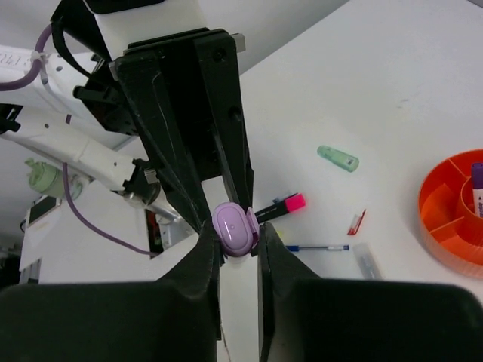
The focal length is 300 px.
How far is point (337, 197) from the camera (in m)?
0.53
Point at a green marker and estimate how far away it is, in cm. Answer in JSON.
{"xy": [341, 158], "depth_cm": 54.0}
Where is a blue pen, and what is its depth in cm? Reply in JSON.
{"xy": [321, 248], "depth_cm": 49.5}
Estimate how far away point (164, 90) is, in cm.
16.0
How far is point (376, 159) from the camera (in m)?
0.52
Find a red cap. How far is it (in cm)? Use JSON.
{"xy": [296, 201], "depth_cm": 54.2}
